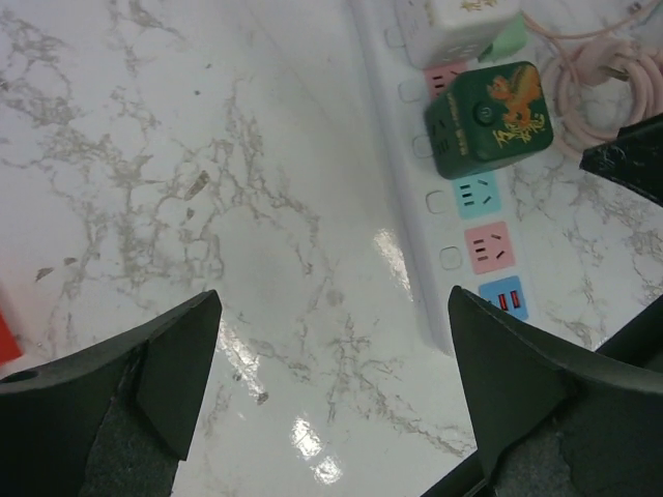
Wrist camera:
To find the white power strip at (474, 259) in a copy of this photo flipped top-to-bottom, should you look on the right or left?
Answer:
right
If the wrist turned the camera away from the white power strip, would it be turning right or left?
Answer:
left
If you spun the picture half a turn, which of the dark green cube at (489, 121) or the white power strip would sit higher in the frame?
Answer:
the white power strip
